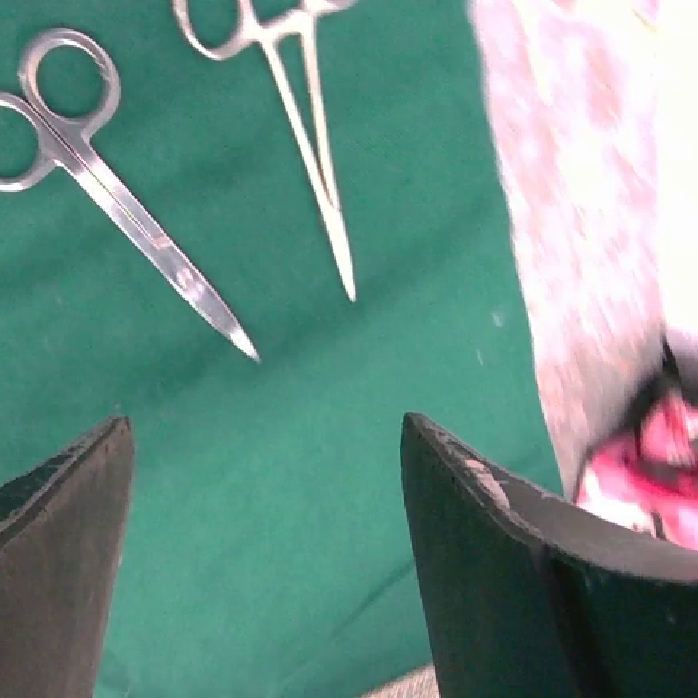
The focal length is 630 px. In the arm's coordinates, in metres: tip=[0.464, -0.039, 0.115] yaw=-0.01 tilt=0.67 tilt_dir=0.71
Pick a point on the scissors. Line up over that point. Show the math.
Scissors: pixel (64, 131)
Where the gripper would land: (126, 298)
Error right in the picture ~ -0.014 m
Error up in the picture ~ 0.058 m
Picture right, in the arm's axes = (cos(yaw), sin(yaw)) = (cos(-0.01), sin(-0.01)) = (1.000, -0.010)
Picture up, in the arm's axes = (-sin(yaw), cos(yaw)) = (0.010, 1.000)
Move = error right * picture right + error up * picture up = -0.014 * (1.000, -0.010) + 0.058 * (0.010, 1.000) = (-0.013, 0.058) m
Target = tip + move = (0.464, -0.039) + (-0.013, 0.058) = (0.451, 0.019) m
Distance to move = sqrt((-0.013)**2 + 0.058**2) = 0.059 m
Lined up already (within 0.02 m)? 0.059 >= 0.02, so no
